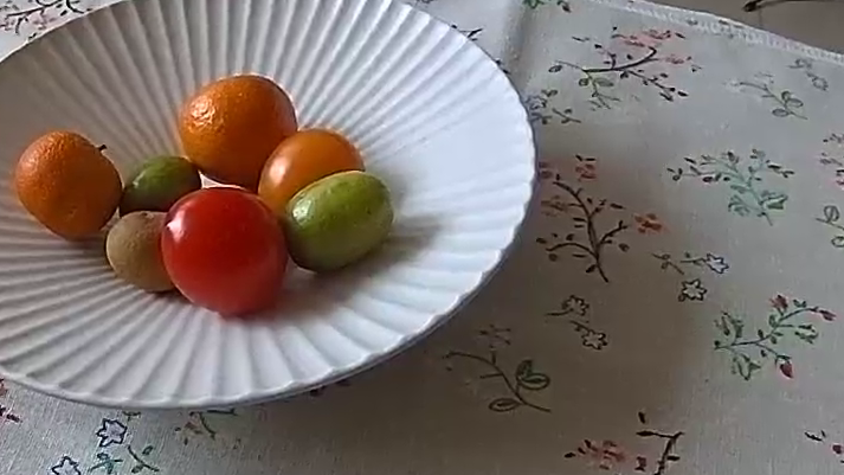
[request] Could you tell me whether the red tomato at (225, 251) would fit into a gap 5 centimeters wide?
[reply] Yes.
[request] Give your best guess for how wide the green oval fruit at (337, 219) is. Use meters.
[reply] About 0.033 meters.
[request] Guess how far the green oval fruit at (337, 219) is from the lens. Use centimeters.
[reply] About 25.6 centimeters from the camera.
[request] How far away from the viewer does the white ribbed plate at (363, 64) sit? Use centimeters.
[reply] 32.7 centimeters, roughly.
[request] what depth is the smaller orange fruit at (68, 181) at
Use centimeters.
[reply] The camera is 26.4 centimeters from the smaller orange fruit at (68, 181).
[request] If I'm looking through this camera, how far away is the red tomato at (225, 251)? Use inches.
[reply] Depth: 9.6 inches.
